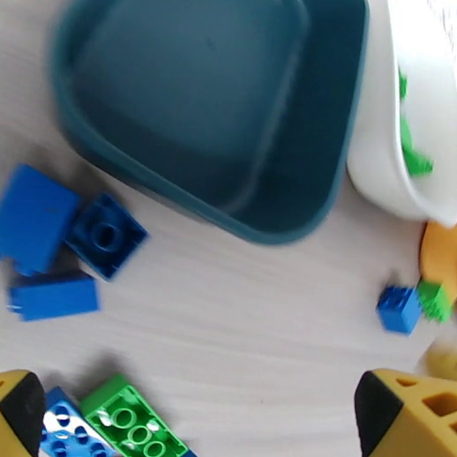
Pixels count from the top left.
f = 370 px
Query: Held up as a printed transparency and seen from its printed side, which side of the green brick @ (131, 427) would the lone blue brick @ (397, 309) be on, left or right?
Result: right
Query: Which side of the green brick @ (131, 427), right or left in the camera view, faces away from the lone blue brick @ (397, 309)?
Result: left
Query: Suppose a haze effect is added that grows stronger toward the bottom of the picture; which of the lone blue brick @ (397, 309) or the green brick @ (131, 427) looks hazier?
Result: the green brick
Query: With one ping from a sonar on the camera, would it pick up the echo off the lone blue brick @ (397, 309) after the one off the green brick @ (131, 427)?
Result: yes
